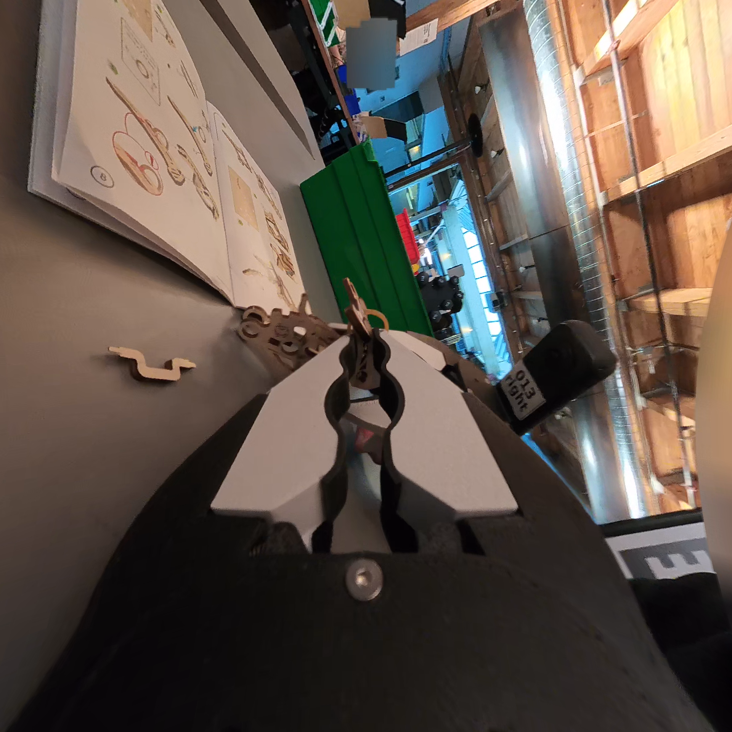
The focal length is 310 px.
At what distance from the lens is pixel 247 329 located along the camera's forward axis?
6.64 inches

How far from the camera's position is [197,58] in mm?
226

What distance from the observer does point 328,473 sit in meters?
0.070

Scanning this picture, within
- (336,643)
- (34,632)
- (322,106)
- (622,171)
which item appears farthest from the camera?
(622,171)

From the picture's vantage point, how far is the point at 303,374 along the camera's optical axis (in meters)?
0.103

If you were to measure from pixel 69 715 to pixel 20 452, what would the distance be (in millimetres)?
59

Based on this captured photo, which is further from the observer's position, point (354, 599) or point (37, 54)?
point (37, 54)

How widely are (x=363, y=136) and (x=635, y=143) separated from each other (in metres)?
2.831

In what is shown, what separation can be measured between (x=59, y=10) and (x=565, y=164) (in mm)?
4316

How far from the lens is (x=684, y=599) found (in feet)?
0.921

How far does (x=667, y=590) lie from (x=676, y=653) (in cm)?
6.7

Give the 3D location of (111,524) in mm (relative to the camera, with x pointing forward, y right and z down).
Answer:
(83, -69, 43)

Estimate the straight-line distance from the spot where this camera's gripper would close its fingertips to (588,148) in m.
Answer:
4.374

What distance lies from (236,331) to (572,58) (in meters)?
4.912

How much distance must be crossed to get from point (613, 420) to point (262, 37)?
4807 millimetres

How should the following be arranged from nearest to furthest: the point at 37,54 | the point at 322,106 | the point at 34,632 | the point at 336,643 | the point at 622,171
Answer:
1. the point at 336,643
2. the point at 34,632
3. the point at 37,54
4. the point at 322,106
5. the point at 622,171

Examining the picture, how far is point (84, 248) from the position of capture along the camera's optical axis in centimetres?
10.0

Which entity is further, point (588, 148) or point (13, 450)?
point (588, 148)

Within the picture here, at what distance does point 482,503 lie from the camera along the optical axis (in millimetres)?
64

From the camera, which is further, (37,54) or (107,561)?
(37,54)

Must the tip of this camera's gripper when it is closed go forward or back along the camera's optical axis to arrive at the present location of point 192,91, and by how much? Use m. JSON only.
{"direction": "forward", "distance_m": 0.028}

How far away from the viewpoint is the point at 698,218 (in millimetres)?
2864

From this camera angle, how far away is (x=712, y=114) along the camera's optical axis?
2.488 metres

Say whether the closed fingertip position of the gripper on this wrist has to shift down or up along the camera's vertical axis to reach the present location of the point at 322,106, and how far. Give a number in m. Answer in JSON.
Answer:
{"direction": "up", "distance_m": 2.232}

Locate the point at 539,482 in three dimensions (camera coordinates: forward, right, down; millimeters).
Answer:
(68, 39, 26)

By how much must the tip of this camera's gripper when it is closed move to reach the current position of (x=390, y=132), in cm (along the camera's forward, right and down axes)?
(300.0, 25.2, -238.5)

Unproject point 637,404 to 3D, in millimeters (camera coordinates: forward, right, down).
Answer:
(3628, 3209, 453)
